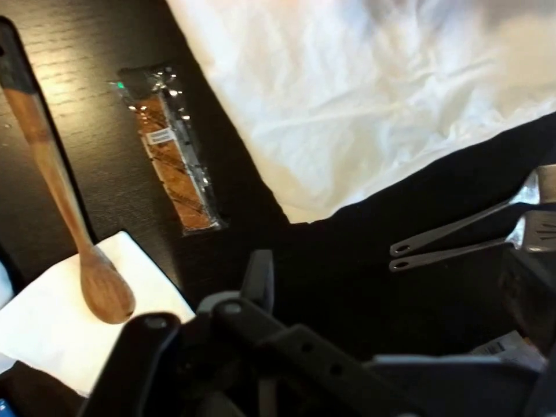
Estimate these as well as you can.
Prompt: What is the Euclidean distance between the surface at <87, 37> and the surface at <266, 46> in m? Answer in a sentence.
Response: The estimated distance from the surface at <266, 46> to the surface at <87, 37> is 0.136 m.

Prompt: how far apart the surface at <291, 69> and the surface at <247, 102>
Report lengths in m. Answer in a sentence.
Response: Measured point to point, the surface at <291, 69> and the surface at <247, 102> are 0.046 m apart.

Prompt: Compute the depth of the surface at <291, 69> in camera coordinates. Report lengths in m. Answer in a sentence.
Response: The picture puts the surface at <291, 69> at a depth of 0.362 m.

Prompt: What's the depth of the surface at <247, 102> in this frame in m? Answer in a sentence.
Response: By my estimate, the surface at <247, 102> is 0.364 m from the camera.

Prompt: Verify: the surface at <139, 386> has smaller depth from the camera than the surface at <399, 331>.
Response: yep

